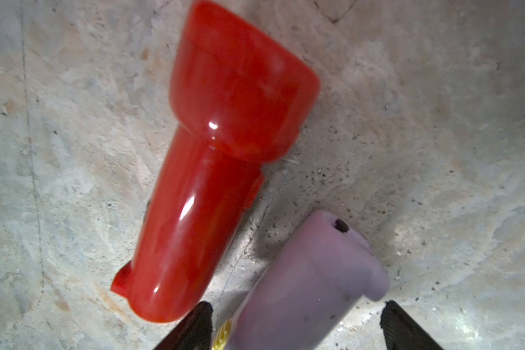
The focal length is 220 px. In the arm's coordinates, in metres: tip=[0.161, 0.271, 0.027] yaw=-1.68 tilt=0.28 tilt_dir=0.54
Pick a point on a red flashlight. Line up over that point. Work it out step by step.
Red flashlight: pixel (245, 90)
Spot straight below the gripper: (293, 313)
Error right in the image ≈ -0.012 m
Error up in the image ≈ 0.082 m
Image right, in the arm's axes = (cos(yaw), sin(yaw)) = (cos(-1.68), sin(-1.68)) = (-0.109, -0.994)
Image up, in the arm's axes = (-sin(yaw), cos(yaw)) = (0.994, -0.109)
Move = error right × image right + error up × image up = -0.012 × (-0.109, -0.994) + 0.082 × (0.994, -0.109) = (0.083, 0.003) m
Target = tip + move = (0.161, 0.271) + (0.083, 0.003) = (0.244, 0.274) m
Length of the move = √(0.083² + 0.003²) = 0.083 m
Lined up before the move (within 0.02 m)? 0.083 ≥ 0.02, so no
